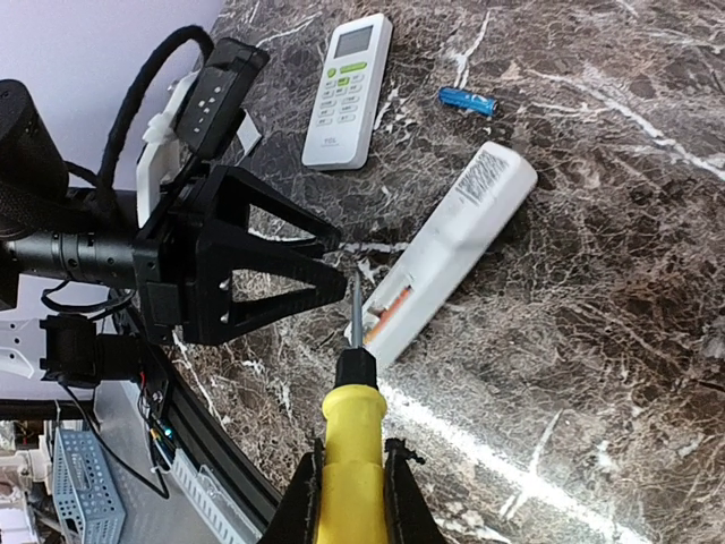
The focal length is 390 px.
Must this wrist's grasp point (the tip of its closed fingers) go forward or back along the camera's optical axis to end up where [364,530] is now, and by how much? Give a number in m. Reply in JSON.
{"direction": "back", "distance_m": 0.033}

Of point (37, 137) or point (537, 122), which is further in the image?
point (537, 122)

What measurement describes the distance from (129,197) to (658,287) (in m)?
0.275

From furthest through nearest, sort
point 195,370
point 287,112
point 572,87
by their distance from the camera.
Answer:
point 195,370, point 287,112, point 572,87

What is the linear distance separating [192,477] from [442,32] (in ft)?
1.616

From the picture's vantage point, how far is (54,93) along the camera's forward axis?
1.377ft

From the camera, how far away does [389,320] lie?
21.9 centimetres

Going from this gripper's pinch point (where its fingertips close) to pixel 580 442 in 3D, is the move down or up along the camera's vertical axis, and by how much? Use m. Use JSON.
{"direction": "down", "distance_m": 0.036}

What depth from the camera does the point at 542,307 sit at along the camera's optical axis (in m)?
0.190

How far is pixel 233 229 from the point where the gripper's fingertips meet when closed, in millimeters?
120

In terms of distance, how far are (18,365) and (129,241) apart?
31.4cm

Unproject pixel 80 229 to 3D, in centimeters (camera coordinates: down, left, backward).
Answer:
(-2.2, 14.0, -16.7)

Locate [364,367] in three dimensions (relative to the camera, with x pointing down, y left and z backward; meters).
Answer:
(0.029, -0.004, -0.115)

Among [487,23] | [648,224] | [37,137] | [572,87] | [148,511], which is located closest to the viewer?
[37,137]

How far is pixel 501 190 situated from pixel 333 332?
6.01 inches

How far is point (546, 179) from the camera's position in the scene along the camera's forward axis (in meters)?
0.195

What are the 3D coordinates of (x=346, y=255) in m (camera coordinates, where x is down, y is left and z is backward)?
(-0.012, 0.004, -0.277)

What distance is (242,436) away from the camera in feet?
1.067

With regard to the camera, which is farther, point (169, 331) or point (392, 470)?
point (169, 331)

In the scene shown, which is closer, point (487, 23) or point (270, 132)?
point (487, 23)

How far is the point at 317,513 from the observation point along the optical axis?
66mm

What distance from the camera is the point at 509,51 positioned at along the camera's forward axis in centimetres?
21.5

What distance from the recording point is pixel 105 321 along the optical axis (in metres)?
0.580

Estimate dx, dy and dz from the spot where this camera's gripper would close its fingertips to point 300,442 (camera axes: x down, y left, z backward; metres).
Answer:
(0.080, 0.040, -0.187)

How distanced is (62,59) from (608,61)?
0.659 m

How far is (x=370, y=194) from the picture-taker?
271mm

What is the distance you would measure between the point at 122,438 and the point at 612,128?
0.706 metres
